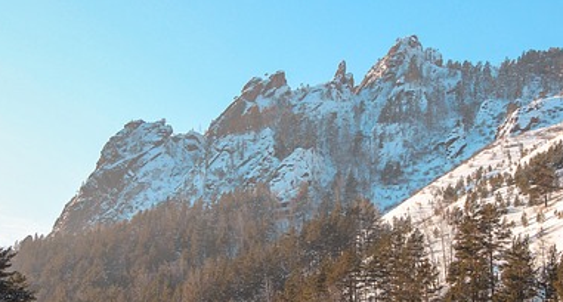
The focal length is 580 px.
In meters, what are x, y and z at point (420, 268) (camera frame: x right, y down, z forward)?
(13.50, 11.46, 56.72)

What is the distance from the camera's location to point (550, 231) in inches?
2759

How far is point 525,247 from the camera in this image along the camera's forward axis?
52943 millimetres

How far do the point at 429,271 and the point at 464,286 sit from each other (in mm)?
5214

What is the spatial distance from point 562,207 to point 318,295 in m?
36.1

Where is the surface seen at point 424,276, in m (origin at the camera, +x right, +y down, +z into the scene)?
(13.71, 11.99, 55.85)

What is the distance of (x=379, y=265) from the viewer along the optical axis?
65.2 meters

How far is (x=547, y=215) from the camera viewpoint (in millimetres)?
78592

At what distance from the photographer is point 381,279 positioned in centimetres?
7190

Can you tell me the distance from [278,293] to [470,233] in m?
29.9

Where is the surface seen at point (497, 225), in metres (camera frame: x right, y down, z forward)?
(21.23, 7.37, 57.68)

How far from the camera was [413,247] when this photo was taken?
6197 cm

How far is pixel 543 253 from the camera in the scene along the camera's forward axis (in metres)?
60.9

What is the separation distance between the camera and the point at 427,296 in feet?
186

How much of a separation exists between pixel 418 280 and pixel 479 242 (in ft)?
22.6

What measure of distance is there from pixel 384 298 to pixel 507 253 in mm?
15627

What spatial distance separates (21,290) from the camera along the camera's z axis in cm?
5070

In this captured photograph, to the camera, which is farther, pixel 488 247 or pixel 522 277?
pixel 488 247

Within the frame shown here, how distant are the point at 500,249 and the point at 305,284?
77.1 ft
